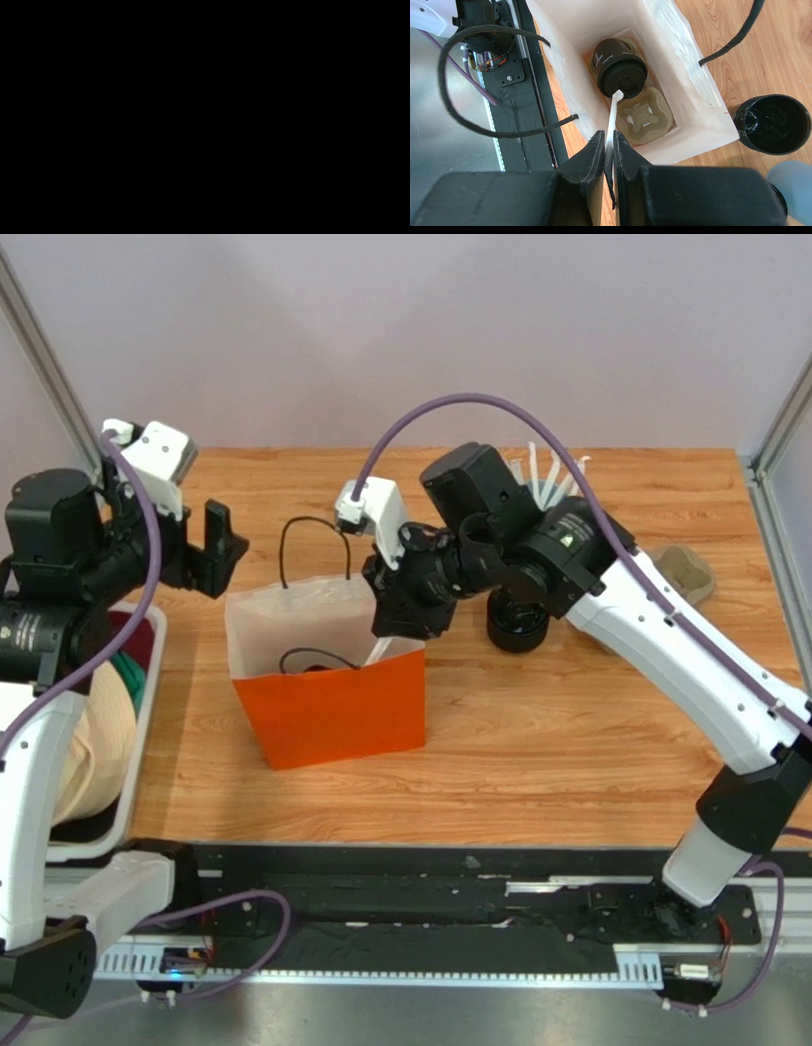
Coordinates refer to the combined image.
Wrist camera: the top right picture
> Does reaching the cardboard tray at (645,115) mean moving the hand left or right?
Hmm, right.
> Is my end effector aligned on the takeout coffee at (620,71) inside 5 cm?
No.
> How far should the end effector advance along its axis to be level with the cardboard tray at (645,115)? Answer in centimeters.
Still 17.7 cm.
